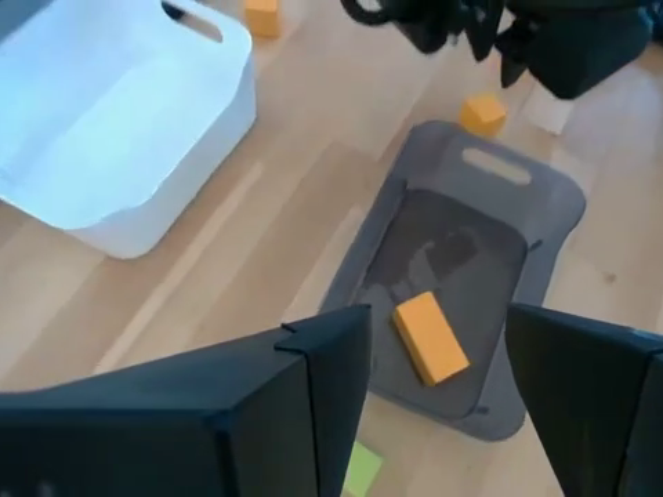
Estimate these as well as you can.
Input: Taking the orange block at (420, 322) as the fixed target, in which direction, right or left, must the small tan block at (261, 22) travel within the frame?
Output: Right.
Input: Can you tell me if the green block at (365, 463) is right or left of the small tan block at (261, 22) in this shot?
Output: Right.
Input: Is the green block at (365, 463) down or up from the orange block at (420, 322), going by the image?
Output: Down.
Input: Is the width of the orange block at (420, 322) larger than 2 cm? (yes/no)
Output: Yes.
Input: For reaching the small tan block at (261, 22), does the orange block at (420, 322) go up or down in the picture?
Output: Up.
